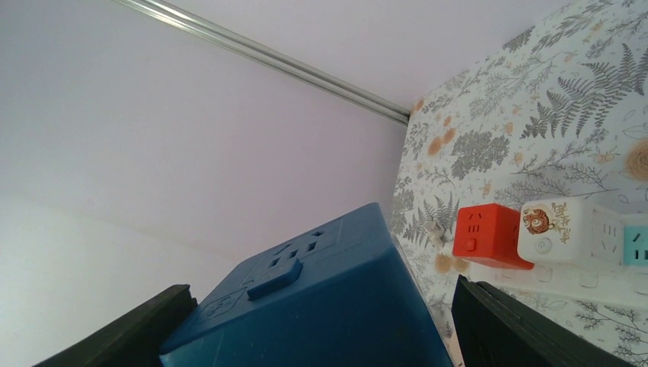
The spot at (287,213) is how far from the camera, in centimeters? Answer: 71.4 centimeters.
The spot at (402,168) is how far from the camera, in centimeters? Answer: 75.1 centimeters.
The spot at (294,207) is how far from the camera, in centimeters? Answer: 72.2 centimeters.
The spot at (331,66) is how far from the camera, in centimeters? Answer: 74.3 centimeters.
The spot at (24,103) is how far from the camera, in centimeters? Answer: 58.6 centimeters.
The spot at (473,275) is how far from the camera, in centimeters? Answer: 45.8 centimeters.
